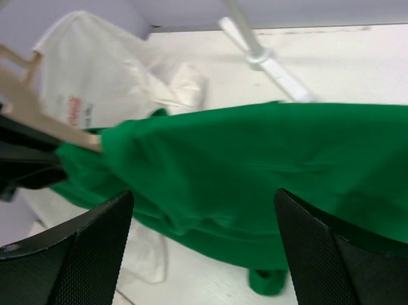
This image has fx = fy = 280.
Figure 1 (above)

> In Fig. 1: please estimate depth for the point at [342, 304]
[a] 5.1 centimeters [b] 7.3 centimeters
b
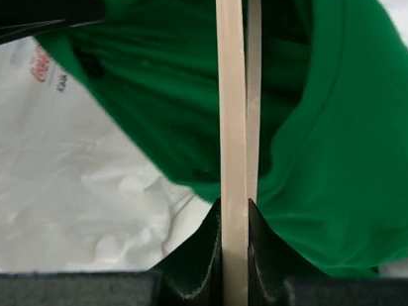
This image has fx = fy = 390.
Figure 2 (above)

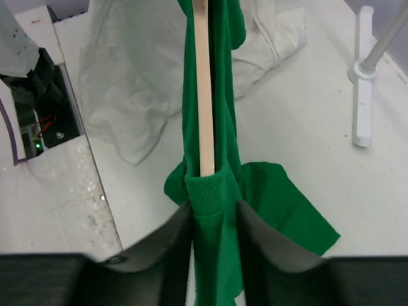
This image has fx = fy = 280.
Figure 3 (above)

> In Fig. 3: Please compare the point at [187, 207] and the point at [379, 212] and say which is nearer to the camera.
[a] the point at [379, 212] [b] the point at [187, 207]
b
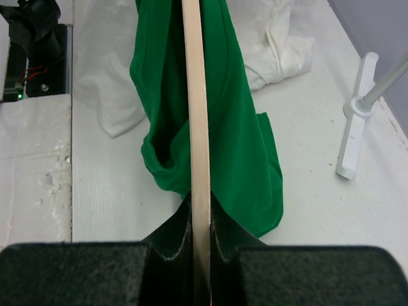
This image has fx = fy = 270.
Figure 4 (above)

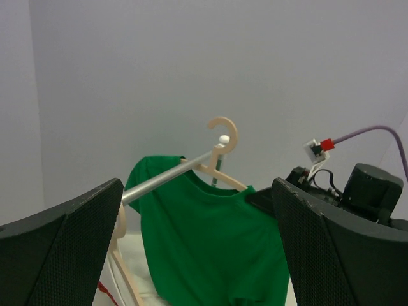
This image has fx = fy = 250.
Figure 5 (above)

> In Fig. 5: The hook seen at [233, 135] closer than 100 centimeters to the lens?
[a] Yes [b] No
a
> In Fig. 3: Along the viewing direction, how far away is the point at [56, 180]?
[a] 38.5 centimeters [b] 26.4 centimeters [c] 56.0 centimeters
c
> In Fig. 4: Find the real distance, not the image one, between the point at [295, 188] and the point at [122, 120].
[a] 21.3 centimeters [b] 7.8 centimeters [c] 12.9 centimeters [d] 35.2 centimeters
d
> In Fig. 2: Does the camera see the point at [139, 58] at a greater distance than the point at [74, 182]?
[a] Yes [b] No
b
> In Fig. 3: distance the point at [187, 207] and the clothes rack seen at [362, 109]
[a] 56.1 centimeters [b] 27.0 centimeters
a
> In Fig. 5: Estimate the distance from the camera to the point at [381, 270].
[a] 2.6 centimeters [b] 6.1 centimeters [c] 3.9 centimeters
b
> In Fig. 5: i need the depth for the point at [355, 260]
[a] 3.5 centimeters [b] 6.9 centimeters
b
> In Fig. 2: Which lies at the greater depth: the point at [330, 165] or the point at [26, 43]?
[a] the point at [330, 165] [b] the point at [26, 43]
b
